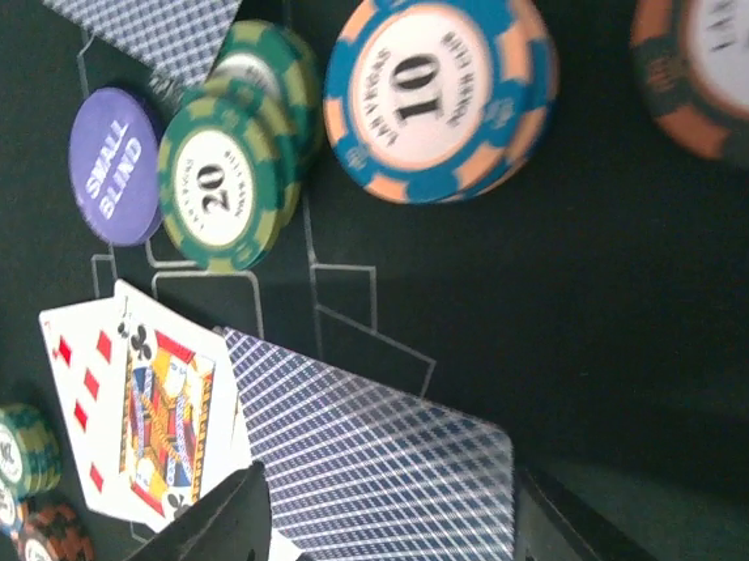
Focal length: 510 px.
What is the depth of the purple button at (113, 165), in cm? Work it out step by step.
True span ≈ 4.7 cm
Edges: (113, 88), (115, 244)
Span in pixels = √((115 − 113)² + (244 − 88)²) = 156 px
Distance = focal length × true span / span in pixels = 510 × 4.7 / 156 = 15.4 cm
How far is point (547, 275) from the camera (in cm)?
9.9
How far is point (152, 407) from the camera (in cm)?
17.2
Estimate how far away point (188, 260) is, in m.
0.153
